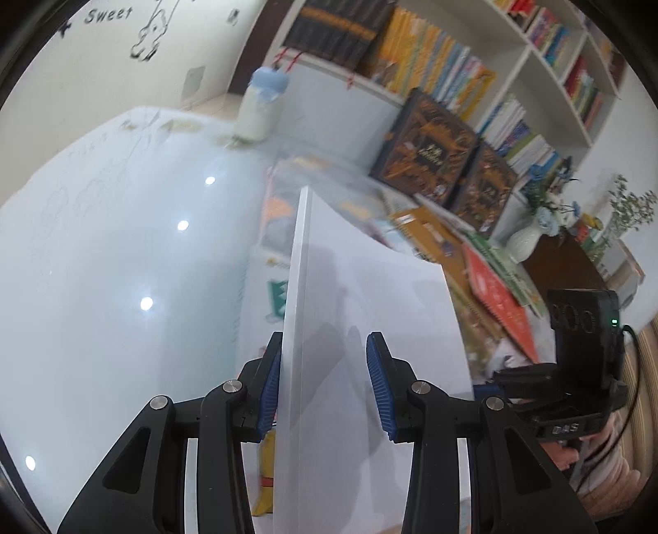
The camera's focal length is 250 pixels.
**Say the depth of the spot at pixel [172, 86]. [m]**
~1.481 m

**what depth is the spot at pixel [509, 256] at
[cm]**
~68.3 cm

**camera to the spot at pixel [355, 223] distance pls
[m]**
~0.317 m

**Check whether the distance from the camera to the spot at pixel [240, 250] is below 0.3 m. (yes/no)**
yes

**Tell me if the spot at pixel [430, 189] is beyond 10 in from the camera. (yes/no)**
yes

